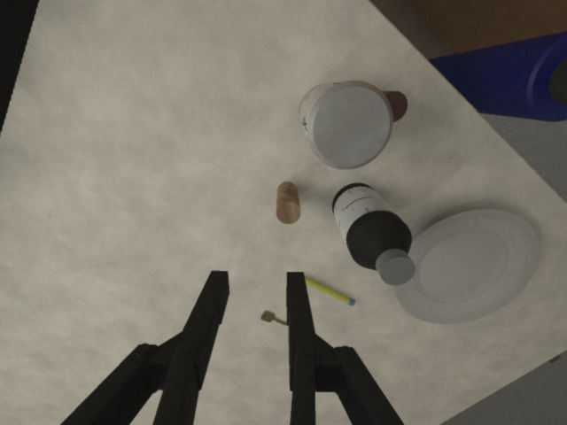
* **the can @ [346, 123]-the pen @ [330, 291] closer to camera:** can
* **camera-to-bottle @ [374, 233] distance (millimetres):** 250
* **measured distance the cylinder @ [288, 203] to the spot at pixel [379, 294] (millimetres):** 250
